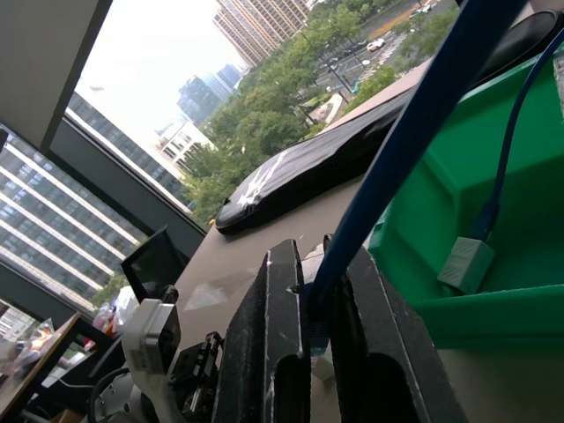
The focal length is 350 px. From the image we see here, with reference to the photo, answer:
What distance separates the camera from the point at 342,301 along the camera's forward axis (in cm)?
7.0

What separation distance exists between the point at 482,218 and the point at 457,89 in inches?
8.08

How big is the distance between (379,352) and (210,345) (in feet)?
0.822

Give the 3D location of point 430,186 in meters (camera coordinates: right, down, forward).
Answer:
(0.111, -0.018, 0.252)

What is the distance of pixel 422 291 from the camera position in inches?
8.06

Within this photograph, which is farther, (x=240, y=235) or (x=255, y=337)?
(x=240, y=235)

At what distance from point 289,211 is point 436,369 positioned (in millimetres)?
519

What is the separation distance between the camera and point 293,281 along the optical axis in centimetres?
7.1

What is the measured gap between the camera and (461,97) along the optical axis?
46 millimetres

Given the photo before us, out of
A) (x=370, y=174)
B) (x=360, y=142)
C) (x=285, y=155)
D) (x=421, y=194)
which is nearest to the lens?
(x=370, y=174)

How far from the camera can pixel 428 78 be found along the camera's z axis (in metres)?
0.046

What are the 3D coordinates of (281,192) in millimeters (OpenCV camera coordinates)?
(7, -31, 566)

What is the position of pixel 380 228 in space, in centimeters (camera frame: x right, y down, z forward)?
(6.1, 1.0, 20.6)

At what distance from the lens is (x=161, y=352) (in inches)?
9.72

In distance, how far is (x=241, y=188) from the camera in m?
0.759

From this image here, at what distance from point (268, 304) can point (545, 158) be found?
264 mm

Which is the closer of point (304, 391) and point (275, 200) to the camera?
point (304, 391)

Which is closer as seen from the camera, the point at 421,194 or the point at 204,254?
the point at 421,194

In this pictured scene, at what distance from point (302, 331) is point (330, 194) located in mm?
454

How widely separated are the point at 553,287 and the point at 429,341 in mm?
110

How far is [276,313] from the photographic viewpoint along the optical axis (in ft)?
0.209

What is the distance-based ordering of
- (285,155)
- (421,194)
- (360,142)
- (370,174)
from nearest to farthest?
(370,174)
(421,194)
(360,142)
(285,155)

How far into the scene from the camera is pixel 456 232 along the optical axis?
25.2 cm
